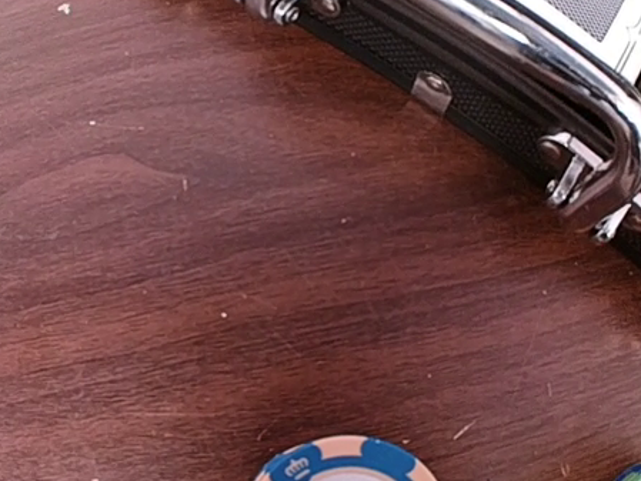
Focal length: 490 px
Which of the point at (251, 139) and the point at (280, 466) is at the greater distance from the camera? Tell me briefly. The point at (251, 139) lies farther out.
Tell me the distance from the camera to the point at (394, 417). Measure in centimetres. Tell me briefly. The point at (394, 417) sits about 11.1 cm away.
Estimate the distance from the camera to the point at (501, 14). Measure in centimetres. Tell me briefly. Maybe 8.0 cm.
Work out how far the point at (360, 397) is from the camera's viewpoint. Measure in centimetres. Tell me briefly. That's 11.2 cm.
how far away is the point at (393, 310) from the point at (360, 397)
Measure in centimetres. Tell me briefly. approx 2.3 cm
